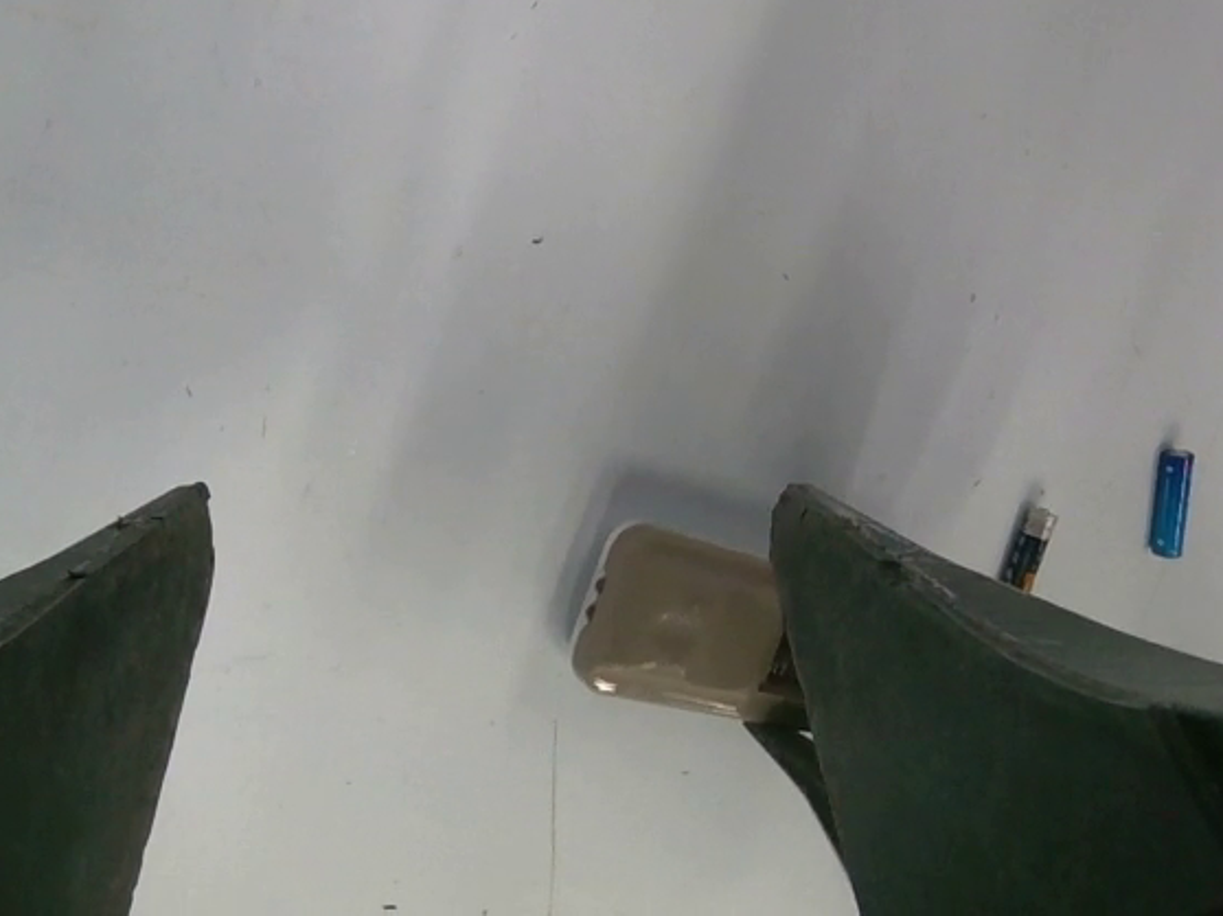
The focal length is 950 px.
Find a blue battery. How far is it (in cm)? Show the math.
Location: (1175, 461)
Edge pixels: (1165, 557), (1176, 450)
Apparent size = sqrt((1176 - 1165)^2 + (557 - 450)^2) = 108 px
Physical size ≈ 4.3 cm
Depth = focal length * physical size / apparent size = 950 * 4.3 / 108 = 37.8 cm
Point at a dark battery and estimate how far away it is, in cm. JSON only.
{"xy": [1039, 522], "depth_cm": 33.7}
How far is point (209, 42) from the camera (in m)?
0.205
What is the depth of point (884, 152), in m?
0.282
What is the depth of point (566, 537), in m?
0.269
